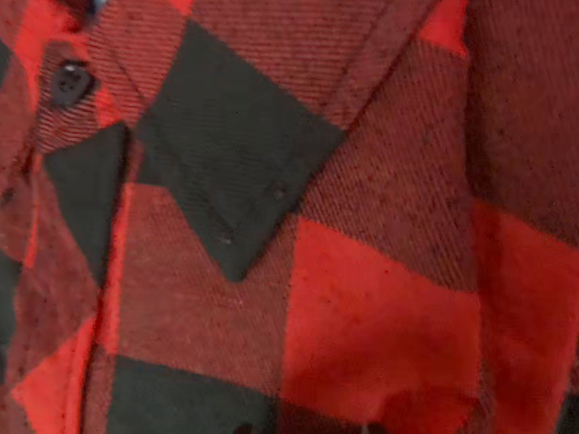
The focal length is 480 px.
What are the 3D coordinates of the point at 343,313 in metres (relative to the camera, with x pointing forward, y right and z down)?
(0.090, 0.010, 0.017)

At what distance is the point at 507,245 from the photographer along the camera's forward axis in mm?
85

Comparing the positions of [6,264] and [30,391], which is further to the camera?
[6,264]

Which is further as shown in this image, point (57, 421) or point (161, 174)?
point (57, 421)

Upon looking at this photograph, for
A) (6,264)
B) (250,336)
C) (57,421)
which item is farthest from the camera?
(6,264)

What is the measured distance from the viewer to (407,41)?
0.255 ft

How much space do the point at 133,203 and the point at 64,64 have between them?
0.03m

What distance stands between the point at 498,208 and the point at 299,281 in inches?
1.52

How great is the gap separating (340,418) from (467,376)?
25 mm

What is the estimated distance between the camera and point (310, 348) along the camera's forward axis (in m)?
0.09

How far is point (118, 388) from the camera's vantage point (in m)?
0.11

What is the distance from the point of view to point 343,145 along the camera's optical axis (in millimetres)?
85

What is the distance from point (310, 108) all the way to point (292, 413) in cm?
5.6

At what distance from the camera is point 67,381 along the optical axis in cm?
11.6

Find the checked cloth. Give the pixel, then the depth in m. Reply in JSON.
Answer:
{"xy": [262, 137], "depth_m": 0.088}

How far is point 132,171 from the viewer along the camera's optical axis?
105 millimetres

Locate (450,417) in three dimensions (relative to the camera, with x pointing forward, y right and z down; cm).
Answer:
(8.7, 2.9, 3.3)

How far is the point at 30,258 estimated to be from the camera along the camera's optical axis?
123mm
